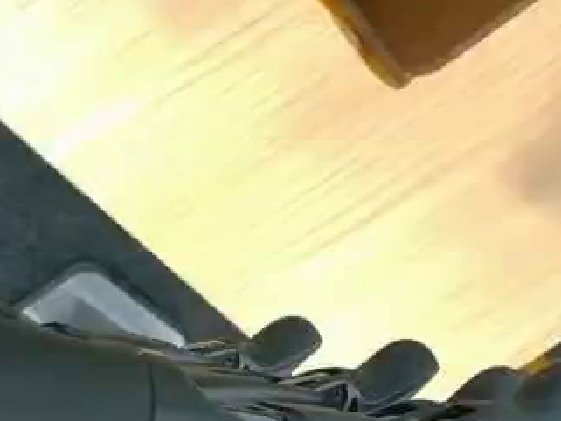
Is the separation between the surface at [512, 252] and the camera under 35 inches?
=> Yes.
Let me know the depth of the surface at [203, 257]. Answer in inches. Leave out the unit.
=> 16.8
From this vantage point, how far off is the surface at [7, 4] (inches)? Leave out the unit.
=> 12.5
